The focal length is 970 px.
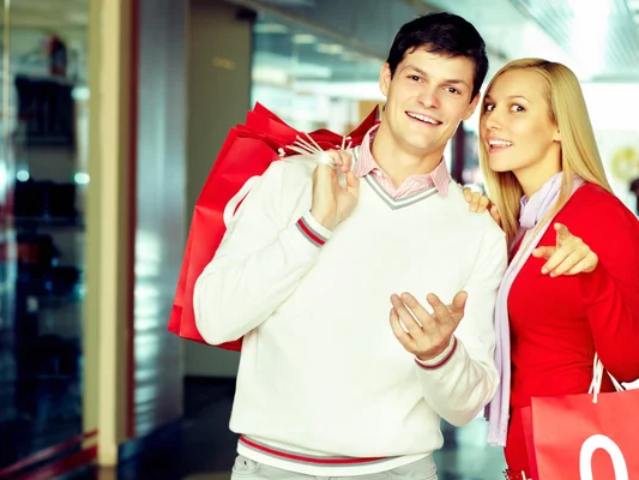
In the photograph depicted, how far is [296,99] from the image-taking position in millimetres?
7295

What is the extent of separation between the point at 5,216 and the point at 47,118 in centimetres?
62

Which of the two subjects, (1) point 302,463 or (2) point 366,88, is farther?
(2) point 366,88

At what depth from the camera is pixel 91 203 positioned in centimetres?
531

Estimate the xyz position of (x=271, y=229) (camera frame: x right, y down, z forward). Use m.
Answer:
(-0.09, -0.02, 1.86)

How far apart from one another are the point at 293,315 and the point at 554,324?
1.97 feet

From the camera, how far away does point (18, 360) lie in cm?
469

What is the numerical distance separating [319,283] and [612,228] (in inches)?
25.1

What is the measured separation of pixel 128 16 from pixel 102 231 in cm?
120

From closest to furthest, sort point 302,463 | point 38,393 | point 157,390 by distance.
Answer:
1. point 302,463
2. point 38,393
3. point 157,390

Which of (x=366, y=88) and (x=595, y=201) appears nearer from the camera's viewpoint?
(x=595, y=201)

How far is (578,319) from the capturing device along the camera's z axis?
80.9 inches

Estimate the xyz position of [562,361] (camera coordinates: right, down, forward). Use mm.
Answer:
(515, 258, 2054)

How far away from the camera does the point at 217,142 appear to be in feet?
24.1

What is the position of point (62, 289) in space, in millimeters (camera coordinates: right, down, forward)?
(-1346, 261, 5114)

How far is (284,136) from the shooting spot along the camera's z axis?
206 centimetres

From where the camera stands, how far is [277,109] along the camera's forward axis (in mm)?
7206

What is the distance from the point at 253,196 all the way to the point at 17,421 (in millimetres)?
3278

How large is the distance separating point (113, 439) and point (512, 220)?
366cm

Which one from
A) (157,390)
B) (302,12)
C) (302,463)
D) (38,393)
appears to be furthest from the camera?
(302,12)

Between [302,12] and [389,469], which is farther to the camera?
[302,12]

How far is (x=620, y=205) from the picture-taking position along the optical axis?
2084 millimetres

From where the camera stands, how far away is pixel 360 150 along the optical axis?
2038 mm
